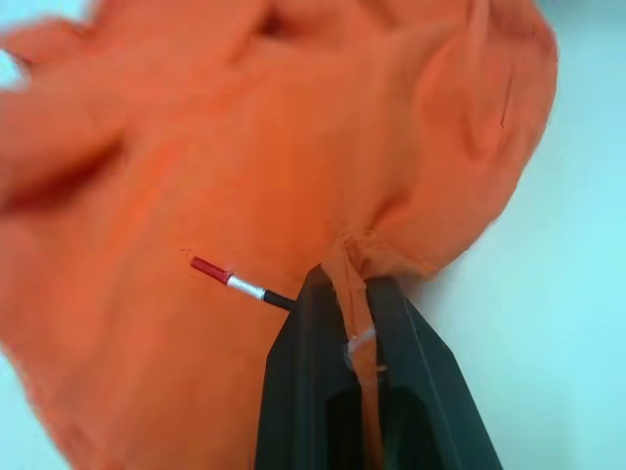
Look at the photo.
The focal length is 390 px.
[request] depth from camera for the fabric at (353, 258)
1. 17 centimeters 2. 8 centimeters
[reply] 2
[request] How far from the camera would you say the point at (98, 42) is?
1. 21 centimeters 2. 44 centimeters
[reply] 1
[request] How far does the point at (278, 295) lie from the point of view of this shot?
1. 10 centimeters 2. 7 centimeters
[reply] 1
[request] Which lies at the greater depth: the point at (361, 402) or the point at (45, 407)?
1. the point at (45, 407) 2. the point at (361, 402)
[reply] 1
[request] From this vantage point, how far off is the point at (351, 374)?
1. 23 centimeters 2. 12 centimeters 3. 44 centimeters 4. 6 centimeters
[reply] 4
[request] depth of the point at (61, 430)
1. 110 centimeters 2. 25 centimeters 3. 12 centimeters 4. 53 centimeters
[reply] 3
